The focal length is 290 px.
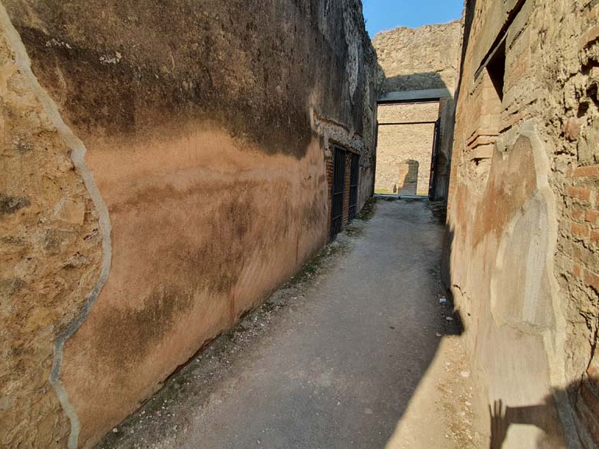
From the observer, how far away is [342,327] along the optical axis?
3282mm

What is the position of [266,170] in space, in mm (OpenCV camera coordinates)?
(-397, -645, 3451)

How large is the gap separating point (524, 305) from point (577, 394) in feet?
1.57

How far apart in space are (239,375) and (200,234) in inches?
49.6

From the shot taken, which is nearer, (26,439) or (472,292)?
(26,439)

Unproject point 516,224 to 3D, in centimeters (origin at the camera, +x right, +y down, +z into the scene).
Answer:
(127, 0, 172)

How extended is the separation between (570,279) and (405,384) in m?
1.64

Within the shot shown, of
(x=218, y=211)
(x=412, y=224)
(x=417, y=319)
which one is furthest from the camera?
(x=412, y=224)

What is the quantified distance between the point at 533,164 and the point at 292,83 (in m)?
3.19

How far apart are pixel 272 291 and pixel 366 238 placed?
348 cm

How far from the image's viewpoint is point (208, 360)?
2.62m

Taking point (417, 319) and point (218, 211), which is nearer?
point (218, 211)

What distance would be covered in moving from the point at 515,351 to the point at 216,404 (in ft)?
6.57

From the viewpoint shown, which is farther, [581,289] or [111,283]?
[111,283]

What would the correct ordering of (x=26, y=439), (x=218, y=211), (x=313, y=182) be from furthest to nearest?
(x=313, y=182)
(x=218, y=211)
(x=26, y=439)

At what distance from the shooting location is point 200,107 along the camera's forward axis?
7.81 feet

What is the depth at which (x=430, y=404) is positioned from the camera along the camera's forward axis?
7.32ft

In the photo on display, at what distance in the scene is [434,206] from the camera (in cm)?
941

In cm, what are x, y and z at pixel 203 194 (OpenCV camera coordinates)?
(-81, -25, 242)

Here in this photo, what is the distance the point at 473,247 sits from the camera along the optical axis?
108 inches

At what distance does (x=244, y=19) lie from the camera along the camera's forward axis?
114 inches

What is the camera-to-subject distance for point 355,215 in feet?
27.9

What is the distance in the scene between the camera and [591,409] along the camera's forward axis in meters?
1.05
